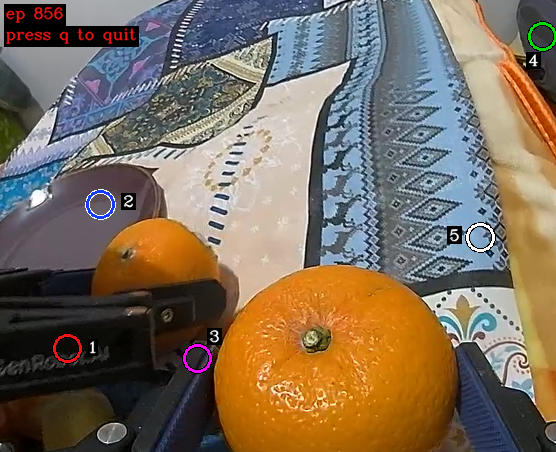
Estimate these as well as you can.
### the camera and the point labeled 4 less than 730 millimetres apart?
no

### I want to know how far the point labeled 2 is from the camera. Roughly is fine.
310 millimetres

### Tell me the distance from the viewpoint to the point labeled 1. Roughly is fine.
99 millimetres

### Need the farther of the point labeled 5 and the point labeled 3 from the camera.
the point labeled 5

